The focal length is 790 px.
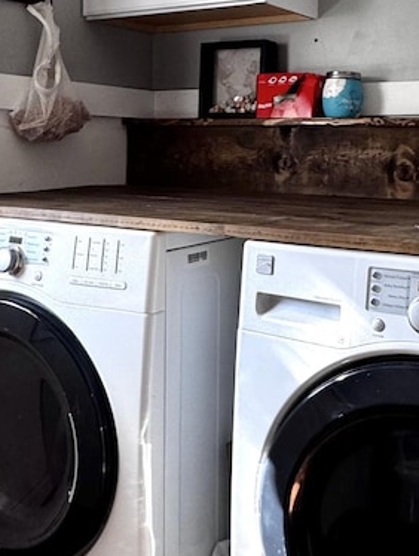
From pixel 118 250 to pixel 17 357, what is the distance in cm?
33

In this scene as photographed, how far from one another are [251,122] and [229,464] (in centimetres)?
92

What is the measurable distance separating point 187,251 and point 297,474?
0.46 meters

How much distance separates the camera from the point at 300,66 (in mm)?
2151

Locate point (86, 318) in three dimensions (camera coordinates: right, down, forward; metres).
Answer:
(-0.22, 0.07, 1.48)

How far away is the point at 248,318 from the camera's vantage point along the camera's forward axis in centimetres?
129

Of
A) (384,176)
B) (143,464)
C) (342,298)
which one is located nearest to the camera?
(342,298)

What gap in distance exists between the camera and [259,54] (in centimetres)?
218

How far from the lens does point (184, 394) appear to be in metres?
1.50

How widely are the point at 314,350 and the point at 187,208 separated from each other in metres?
0.49

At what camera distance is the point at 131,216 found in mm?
1440

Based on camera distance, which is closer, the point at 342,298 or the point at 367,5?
the point at 342,298

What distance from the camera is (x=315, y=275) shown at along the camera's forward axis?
1223 mm

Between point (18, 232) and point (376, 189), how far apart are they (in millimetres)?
898

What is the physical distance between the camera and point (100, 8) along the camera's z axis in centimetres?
213

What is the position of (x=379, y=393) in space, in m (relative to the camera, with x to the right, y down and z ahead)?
(0.25, 0.16, 1.14)

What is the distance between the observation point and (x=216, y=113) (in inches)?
87.2

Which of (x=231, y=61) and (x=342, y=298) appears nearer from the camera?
(x=342, y=298)

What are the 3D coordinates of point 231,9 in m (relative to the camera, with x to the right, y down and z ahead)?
(0.06, -0.71, 2.04)

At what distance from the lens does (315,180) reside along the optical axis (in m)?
2.06

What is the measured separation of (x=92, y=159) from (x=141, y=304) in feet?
3.24

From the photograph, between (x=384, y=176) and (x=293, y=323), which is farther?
(x=384, y=176)

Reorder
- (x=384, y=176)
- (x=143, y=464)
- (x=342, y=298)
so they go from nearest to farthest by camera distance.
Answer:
(x=342, y=298) < (x=143, y=464) < (x=384, y=176)
